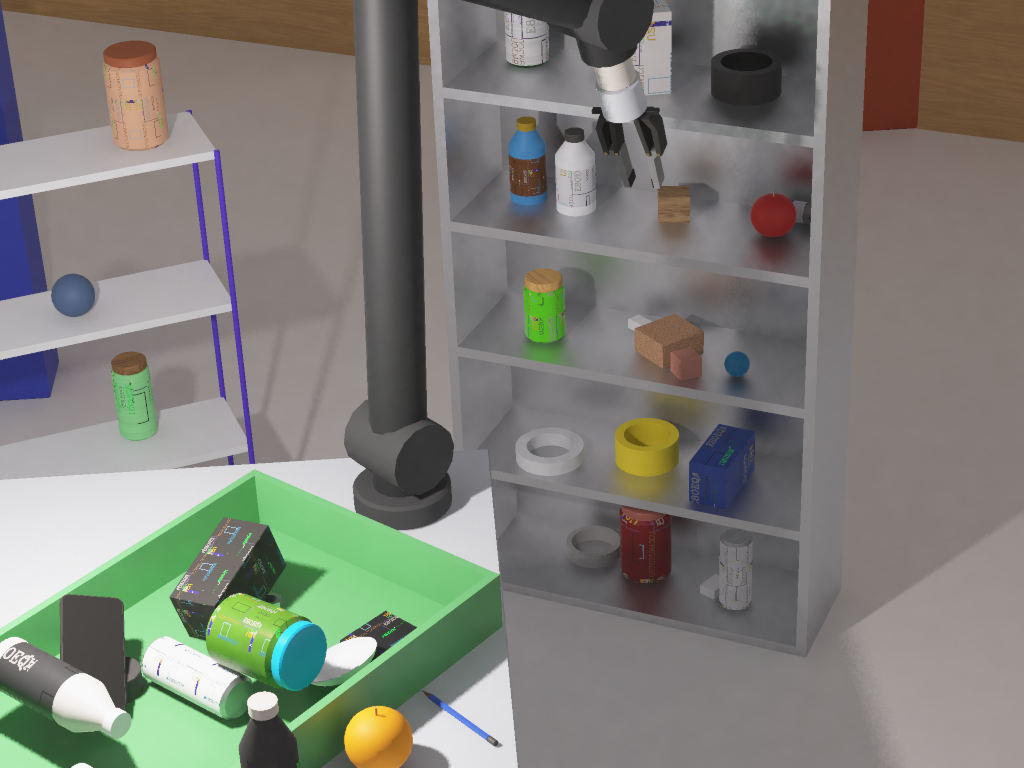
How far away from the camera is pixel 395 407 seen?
2.714 metres

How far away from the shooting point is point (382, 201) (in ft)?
8.475

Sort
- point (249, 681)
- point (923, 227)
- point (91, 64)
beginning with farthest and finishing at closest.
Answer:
point (91, 64)
point (923, 227)
point (249, 681)

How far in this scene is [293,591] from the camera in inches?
104.85

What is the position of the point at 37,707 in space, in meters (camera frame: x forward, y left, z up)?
(2.373, 0.515, -0.351)

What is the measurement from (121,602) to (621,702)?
1.134 metres

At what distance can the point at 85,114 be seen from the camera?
5592mm

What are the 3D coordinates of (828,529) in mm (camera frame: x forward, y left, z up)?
(3515, -509, -234)

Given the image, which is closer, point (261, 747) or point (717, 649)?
point (261, 747)

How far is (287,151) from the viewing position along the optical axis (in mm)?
5342

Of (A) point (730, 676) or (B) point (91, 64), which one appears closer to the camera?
(A) point (730, 676)

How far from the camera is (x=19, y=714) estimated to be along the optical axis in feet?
8.121

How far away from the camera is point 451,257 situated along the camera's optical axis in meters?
3.425

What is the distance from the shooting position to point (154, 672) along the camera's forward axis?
2.481m

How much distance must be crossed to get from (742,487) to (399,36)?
50.43 inches

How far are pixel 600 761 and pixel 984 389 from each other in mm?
1327

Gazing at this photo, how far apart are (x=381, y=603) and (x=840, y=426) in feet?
3.585
